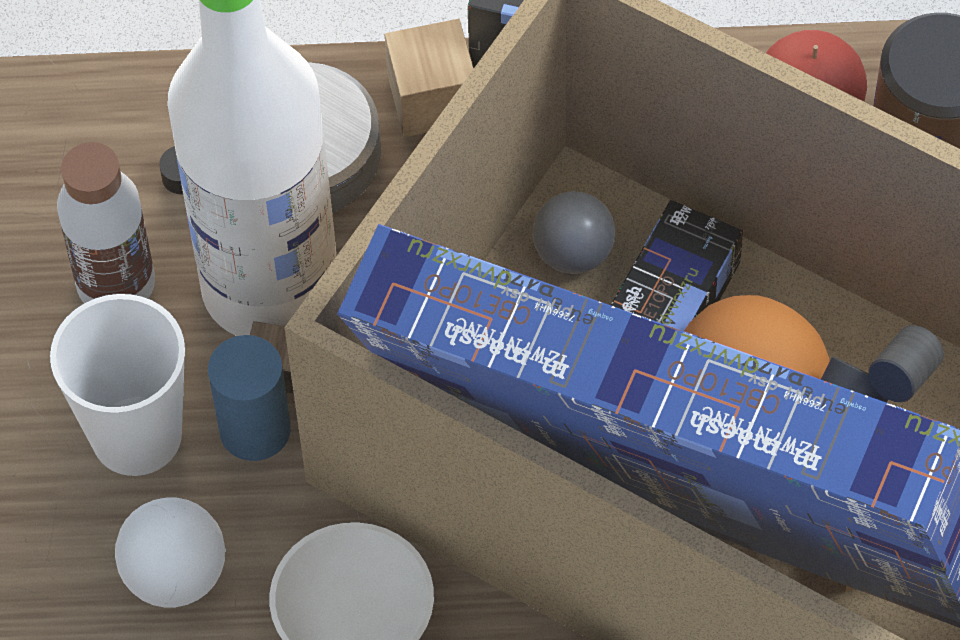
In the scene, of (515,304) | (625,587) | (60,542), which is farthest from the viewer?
(60,542)

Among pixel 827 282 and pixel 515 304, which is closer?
pixel 515 304

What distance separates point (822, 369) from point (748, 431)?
24.1 centimetres

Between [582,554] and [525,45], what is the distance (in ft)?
0.883

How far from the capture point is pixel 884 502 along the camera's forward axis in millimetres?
1508

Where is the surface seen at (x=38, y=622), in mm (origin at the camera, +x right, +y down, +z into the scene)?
(-230, 157, 1775)

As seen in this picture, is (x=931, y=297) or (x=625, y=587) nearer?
(x=625, y=587)

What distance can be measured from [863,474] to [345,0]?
4.154ft

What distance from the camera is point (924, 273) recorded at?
5.903ft

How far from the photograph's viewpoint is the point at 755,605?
161.3cm

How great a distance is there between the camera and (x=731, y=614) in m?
1.637

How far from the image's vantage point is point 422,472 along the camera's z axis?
1.712 meters

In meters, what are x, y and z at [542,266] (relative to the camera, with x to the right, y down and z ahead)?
(0.034, -0.029, 1.870)

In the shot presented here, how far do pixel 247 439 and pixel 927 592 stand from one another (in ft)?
1.246

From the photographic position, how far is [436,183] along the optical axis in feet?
5.685

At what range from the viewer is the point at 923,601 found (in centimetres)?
166.0

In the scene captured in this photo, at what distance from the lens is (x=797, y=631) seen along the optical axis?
1.610m
